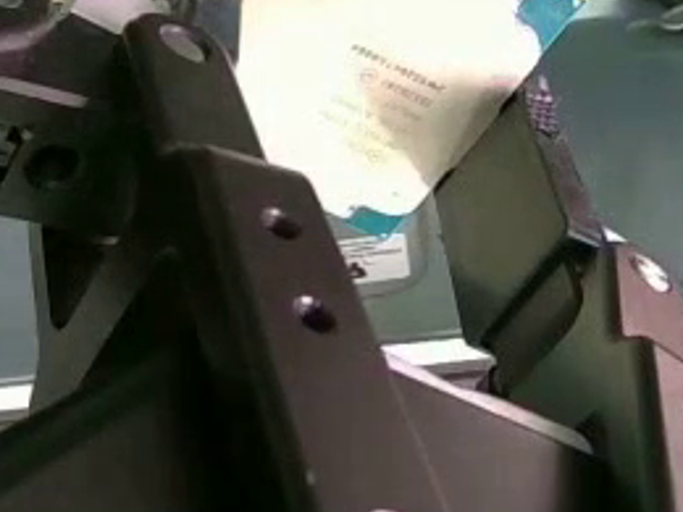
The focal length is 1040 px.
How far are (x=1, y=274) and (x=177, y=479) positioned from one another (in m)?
0.21

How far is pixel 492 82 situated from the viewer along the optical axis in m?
0.15

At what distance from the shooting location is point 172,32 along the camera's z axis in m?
0.11

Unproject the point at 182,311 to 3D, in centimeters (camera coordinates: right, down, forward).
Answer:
(-1.3, 0.4, 8.6)

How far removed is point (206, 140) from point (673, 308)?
0.184 feet

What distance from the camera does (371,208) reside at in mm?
158

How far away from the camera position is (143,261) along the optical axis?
0.10 m

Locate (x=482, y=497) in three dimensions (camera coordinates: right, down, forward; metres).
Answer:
(0.011, 0.018, 0.083)

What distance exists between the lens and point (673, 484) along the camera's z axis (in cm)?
8.8

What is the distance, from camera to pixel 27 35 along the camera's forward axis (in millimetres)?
101

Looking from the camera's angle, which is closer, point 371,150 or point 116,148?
point 116,148

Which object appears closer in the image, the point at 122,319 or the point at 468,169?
the point at 122,319

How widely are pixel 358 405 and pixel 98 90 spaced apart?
1.98 inches

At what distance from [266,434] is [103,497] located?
11 mm

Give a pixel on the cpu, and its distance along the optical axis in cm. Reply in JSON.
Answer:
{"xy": [400, 51], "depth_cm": 14.2}

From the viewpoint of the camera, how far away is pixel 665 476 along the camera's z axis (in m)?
0.09

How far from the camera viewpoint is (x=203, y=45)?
11.3cm

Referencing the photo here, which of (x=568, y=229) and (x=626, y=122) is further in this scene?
(x=626, y=122)
